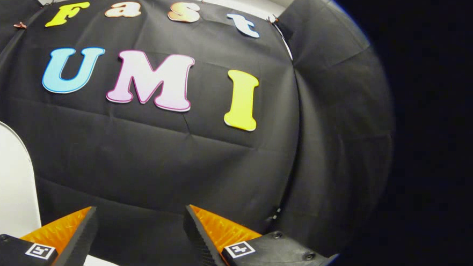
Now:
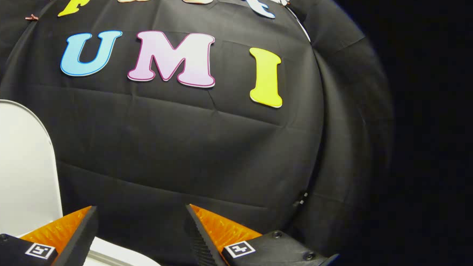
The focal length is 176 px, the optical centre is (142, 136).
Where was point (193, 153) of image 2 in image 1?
[166, 173]
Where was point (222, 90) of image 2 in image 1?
[196, 114]
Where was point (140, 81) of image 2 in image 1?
[118, 102]
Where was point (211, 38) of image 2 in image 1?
[191, 60]
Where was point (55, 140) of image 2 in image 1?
[33, 158]
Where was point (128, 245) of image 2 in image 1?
[105, 257]
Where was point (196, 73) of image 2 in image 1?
[173, 96]
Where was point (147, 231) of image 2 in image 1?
[123, 246]
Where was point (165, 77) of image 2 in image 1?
[142, 99]
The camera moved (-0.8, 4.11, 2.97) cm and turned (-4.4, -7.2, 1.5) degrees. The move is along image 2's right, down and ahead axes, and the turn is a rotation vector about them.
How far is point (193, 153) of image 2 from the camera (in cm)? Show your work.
Same point in image 1: (166, 173)
Lens distortion: too large to triangulate
Estimated depth ≈ 63.6 cm
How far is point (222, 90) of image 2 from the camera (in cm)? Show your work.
Same point in image 1: (196, 114)
Lens distortion: too large to triangulate
Estimated depth ≈ 64.1 cm
